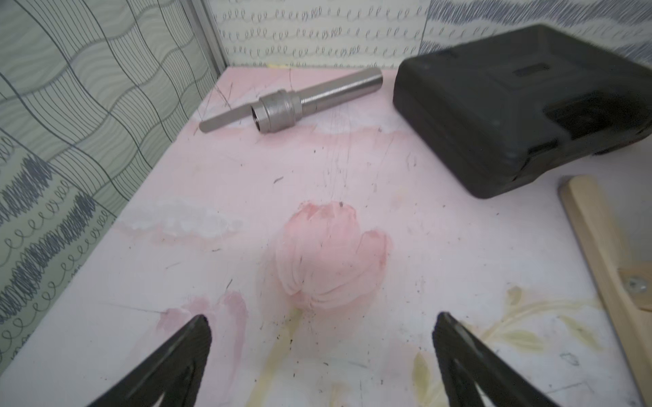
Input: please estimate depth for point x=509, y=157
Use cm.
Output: 19.3cm
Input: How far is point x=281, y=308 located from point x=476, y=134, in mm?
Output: 231mm
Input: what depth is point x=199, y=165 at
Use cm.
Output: 30.3cm
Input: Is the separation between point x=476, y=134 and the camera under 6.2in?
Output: no
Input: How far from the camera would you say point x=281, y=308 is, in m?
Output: 0.198m
